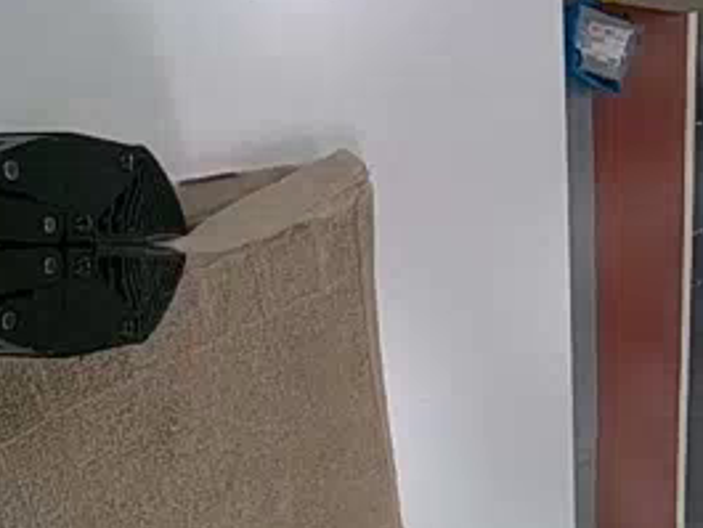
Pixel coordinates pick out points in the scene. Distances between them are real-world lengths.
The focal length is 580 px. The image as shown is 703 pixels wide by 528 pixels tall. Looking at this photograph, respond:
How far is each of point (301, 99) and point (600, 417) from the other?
7.819 feet

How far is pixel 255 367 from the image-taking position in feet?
0.857

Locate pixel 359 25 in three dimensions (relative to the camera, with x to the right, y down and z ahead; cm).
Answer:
(0.4, -11.7, 27.8)

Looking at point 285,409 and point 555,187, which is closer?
point 285,409

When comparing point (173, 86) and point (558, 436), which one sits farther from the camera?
point (558, 436)

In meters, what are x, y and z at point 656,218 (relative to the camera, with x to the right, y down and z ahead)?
(1.329, -0.196, 2.430)

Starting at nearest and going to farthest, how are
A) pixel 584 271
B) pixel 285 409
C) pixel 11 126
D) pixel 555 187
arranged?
pixel 11 126 → pixel 285 409 → pixel 555 187 → pixel 584 271

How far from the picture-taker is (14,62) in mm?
195

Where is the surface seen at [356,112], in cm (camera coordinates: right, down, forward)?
(0.3, -7.5, 28.4)

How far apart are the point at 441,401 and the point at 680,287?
2793mm

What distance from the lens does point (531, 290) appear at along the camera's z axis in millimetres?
394

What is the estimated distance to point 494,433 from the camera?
15.28 inches

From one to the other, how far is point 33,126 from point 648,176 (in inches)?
100.26

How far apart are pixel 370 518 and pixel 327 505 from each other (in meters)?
0.035

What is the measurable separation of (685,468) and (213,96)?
3501 millimetres

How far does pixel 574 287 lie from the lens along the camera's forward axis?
204.1cm

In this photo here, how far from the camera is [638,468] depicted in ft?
8.489

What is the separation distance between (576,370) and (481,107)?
6.581ft

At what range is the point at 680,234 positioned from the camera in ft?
8.601

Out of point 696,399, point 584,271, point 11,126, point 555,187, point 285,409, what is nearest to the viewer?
point 11,126

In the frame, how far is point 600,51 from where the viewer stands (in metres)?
1.744

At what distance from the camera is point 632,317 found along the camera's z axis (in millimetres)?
2378
